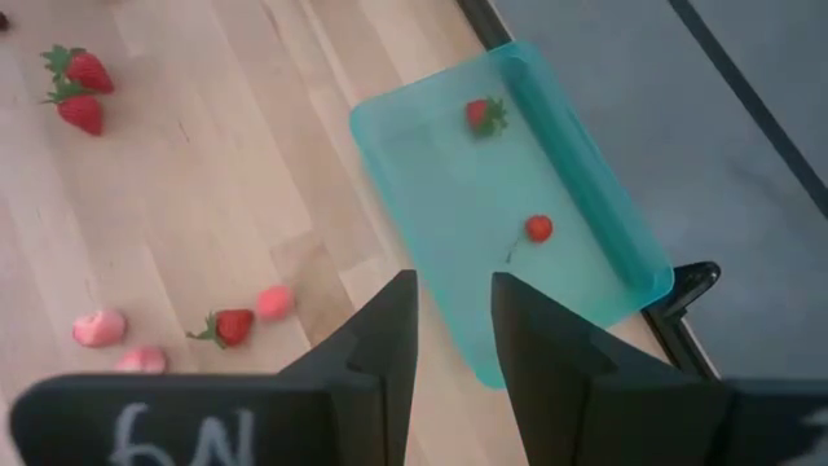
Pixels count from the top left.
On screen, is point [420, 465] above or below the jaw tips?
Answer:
below
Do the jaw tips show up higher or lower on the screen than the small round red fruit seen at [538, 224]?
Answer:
lower
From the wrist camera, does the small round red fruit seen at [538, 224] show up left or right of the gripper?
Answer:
right
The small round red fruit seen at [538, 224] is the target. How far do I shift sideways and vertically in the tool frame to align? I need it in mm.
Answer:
107 millimeters to the right and 78 millimeters down
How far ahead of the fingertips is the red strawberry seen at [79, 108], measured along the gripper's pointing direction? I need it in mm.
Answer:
290 millimeters
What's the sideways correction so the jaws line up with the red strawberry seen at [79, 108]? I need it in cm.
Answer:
30.8 centimeters to the left
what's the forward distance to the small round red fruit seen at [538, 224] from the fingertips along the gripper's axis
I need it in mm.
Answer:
276 millimeters
